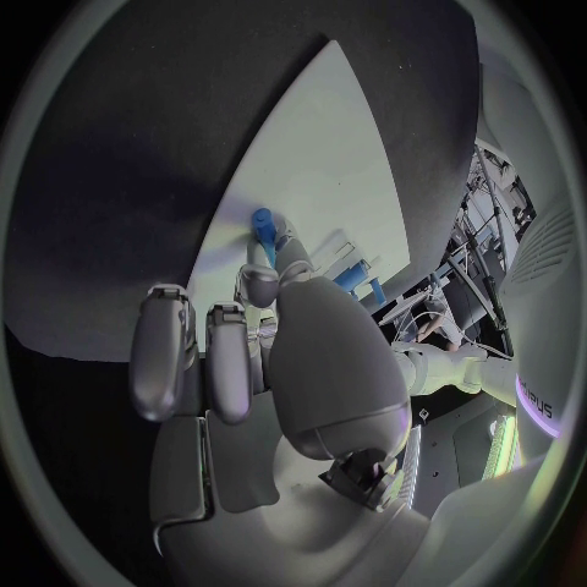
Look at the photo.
Let me know the depth of the small blue peg at <263, 224>. Roughly is fine.
11 cm.
Which is the more faraway one, the spot at <225, 143> or the spot at <357, 158>?
The spot at <357, 158>.
Determine the additional camera distance of the spot at <261, 246> over the spot at <257, 181>. Roughly is fine.
3 cm.
Along the viewing direction, how far away is the spot at <248, 204>? Roughly is fine.
10 cm.
Would you say the spot at <343, 272> lies more than 8.3 cm from where the camera is? (Y/N)
Y.
Less than 7 cm from the camera: is that where the spot at <362, 181> is? (Y/N)
N.
How much distance lies between the spot at <362, 181> and the small blue peg at <263, 224>, point to point? Roughly is fine.
8 cm.
